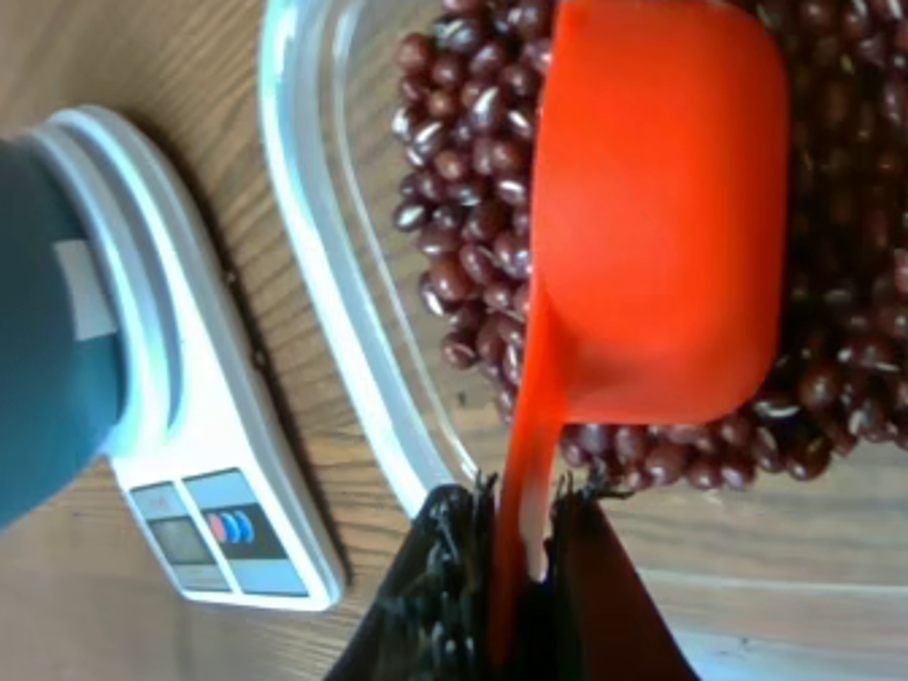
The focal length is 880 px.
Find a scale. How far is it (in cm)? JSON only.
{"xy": [209, 476], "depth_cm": 34.3}
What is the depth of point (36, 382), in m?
0.287
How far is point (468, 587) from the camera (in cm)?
6.9
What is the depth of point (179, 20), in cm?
31.4
